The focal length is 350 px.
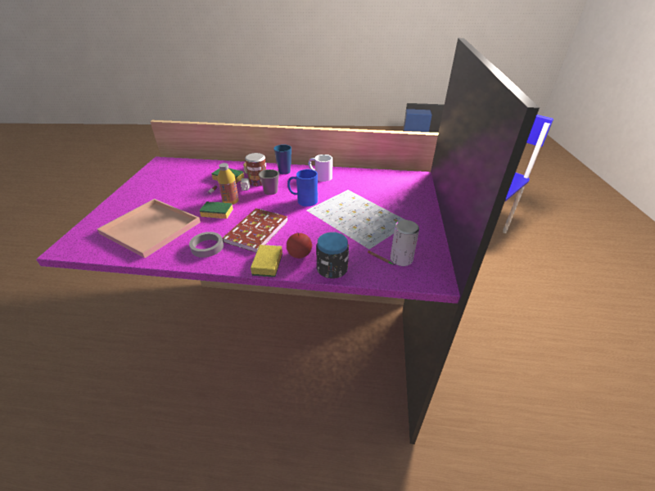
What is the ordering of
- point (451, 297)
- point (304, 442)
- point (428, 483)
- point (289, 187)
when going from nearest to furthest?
1. point (451, 297)
2. point (289, 187)
3. point (428, 483)
4. point (304, 442)

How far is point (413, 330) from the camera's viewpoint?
63.84 inches

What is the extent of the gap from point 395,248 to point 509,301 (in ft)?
4.81

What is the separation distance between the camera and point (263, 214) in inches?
47.04

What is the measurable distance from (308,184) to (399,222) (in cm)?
38.5

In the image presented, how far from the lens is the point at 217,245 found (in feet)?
3.46

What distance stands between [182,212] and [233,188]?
0.19 metres

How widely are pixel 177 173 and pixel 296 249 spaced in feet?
2.56

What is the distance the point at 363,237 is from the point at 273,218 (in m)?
0.31

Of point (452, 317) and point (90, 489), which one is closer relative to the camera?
point (452, 317)

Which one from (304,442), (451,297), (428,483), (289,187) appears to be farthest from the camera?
(304,442)

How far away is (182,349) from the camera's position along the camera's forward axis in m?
1.84

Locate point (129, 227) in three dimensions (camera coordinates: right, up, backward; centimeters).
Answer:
(-65.2, 5.8, -115.9)

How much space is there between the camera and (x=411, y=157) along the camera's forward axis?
1.51 m

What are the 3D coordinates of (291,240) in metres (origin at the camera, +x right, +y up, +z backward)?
(-0.102, 0.015, -1.008)

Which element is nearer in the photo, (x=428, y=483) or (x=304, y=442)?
(x=428, y=483)

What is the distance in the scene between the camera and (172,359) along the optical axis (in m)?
1.79

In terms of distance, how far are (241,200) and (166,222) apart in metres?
0.27

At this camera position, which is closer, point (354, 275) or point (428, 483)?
point (354, 275)

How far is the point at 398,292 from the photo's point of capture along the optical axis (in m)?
0.95

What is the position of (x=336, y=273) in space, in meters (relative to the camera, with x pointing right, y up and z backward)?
(0.026, -0.077, -0.962)

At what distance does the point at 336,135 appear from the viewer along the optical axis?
4.879 feet

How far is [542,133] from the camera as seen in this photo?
7.093 ft
